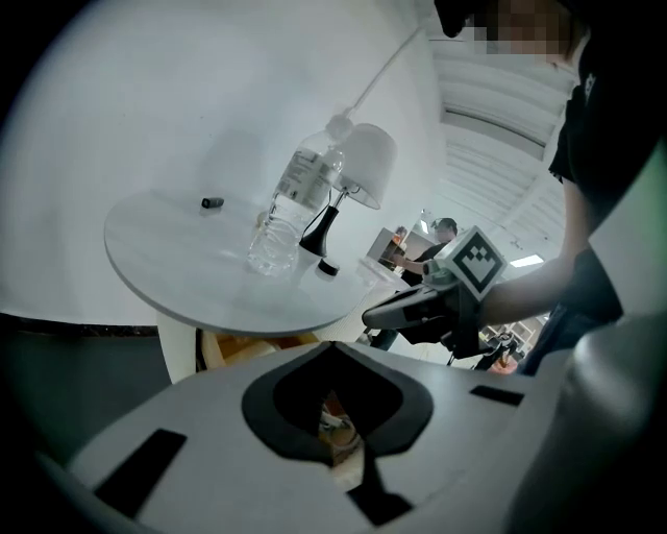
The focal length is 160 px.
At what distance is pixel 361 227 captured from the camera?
1.243m

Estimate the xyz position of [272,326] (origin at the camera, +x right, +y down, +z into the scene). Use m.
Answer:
(-0.056, 0.058, 0.140)

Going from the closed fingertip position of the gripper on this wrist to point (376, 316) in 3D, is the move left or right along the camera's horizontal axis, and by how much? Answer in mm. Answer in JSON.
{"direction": "right", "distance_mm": 52}

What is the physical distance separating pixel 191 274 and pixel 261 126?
611 mm

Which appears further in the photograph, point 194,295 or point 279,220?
point 279,220

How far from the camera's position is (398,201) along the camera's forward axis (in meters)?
1.445

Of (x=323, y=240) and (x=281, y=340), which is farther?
(x=323, y=240)

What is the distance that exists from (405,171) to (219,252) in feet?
5.222

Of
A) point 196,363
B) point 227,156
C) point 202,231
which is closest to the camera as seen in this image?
point 202,231

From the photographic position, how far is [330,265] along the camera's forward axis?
350 millimetres

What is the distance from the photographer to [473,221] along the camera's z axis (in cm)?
274.4

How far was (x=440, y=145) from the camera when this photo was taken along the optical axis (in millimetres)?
1441

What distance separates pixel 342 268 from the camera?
18.15 inches

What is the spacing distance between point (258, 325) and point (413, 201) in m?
2.085

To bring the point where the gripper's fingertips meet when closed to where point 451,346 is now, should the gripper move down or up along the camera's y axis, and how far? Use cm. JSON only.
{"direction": "down", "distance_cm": 5.0}

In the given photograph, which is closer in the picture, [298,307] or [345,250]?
[298,307]

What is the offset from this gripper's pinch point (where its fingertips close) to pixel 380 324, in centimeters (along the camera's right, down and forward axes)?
(5.7, 2.3, 8.3)

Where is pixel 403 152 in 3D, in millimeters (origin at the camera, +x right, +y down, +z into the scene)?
(600, -939, 1058)

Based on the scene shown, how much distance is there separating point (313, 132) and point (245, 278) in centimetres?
72.1

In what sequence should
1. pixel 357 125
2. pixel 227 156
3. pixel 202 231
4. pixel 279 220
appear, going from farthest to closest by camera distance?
pixel 227 156
pixel 357 125
pixel 202 231
pixel 279 220

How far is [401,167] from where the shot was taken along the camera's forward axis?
1154mm

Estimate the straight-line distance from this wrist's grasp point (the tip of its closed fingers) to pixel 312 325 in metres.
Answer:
0.070

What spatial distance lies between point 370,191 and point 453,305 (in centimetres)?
29.4

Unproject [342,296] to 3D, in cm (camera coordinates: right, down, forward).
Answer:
(2.1, 5.5, 28.5)

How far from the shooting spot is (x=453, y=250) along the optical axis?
14.9 cm

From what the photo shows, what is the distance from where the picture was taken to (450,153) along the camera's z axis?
167.0 cm

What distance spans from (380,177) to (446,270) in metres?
0.289
